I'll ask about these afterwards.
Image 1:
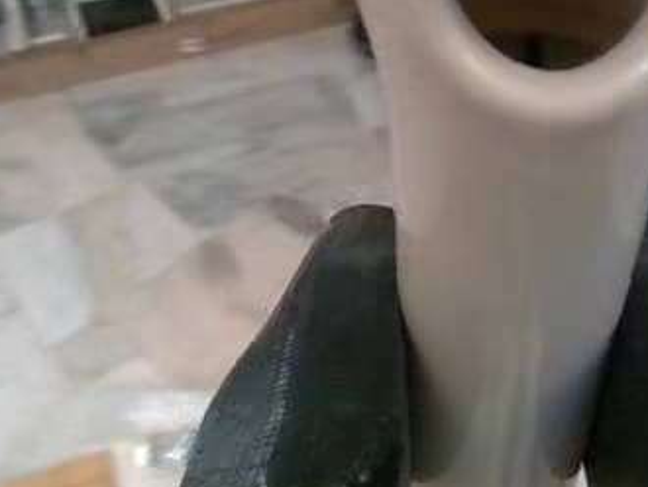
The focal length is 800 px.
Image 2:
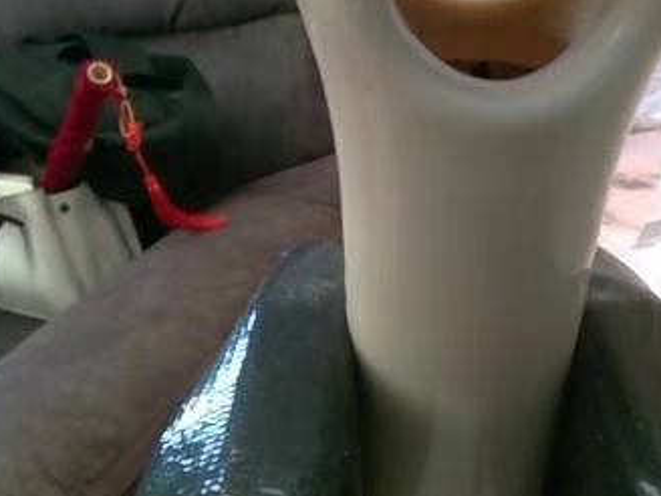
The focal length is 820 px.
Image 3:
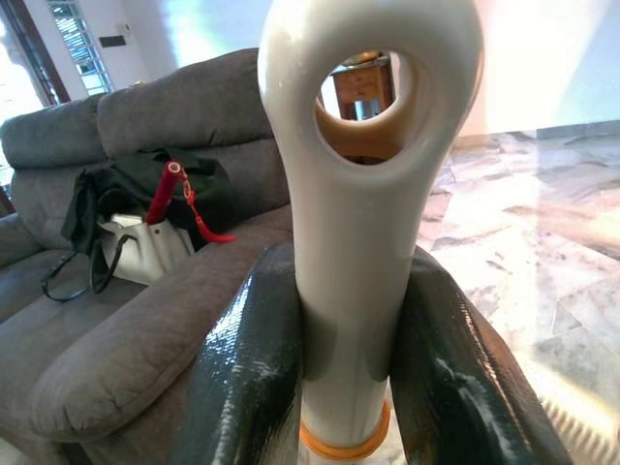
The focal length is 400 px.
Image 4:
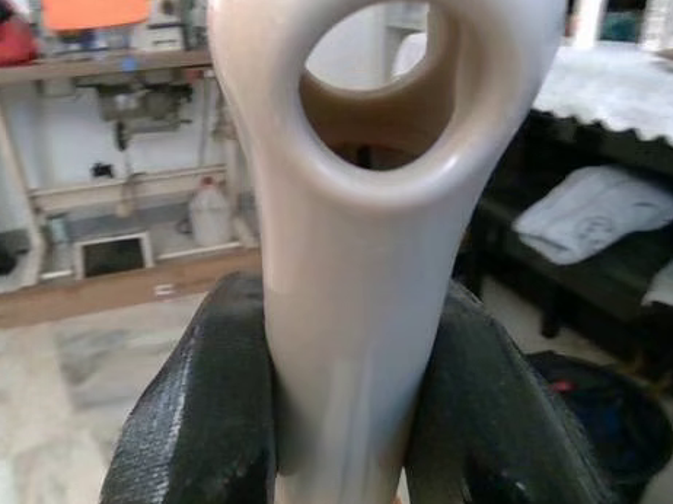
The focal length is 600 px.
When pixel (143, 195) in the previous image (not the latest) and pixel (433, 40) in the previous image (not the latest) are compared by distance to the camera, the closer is pixel (433, 40) in the previous image (not the latest).
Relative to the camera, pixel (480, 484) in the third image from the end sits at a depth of 0.075 m.
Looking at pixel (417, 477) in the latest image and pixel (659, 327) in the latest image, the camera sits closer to pixel (417, 477) in the latest image.
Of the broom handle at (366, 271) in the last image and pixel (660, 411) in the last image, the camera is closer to the broom handle at (366, 271) in the last image.
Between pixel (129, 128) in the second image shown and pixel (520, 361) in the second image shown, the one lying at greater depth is pixel (129, 128) in the second image shown.
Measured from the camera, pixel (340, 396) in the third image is 0.083 m away.
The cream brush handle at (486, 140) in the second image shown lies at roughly 0.056 m from the camera.
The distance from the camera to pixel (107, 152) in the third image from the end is 0.873 m.
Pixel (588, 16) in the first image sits 0.063 m from the camera.
